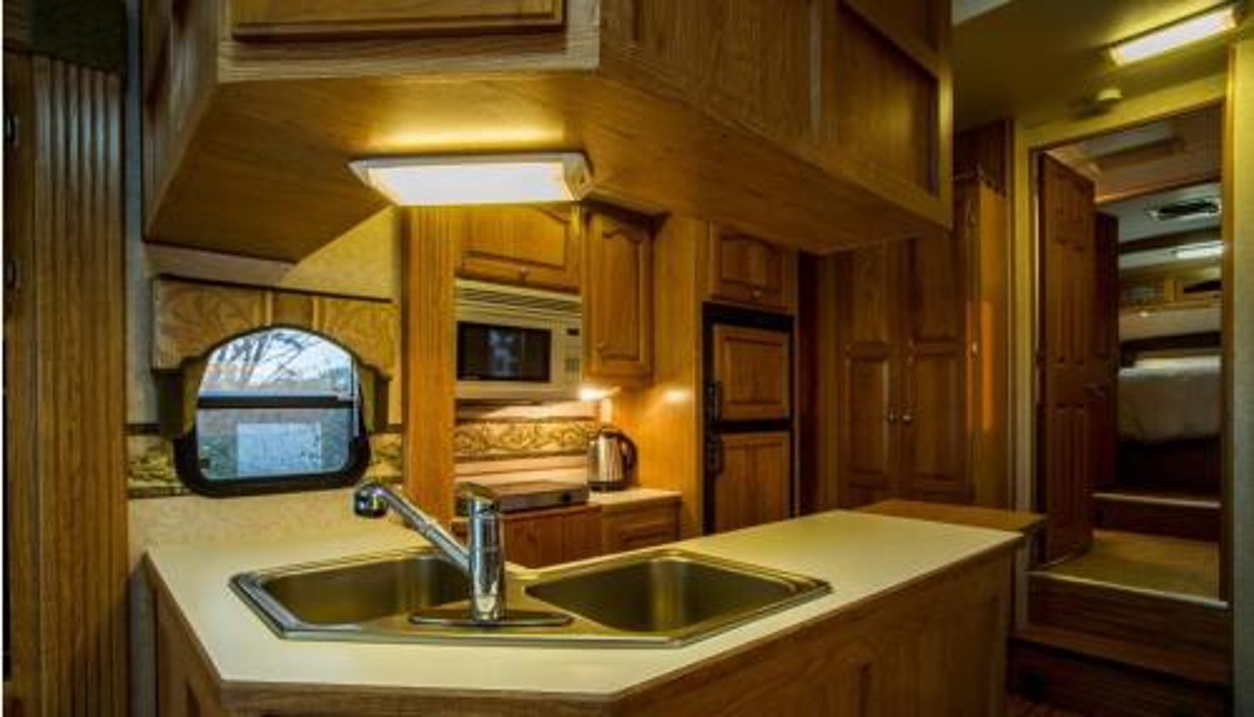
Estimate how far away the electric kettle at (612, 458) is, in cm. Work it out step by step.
Edges: (612, 427), (612, 490)
True size ≈ 28.8 cm
Apparent size = 490 - 427 = 63 px
Focal length ≈ 710 px
Depth = focal length · true size / apparent size = 710 · 28.8 / 63 = 324.6 cm
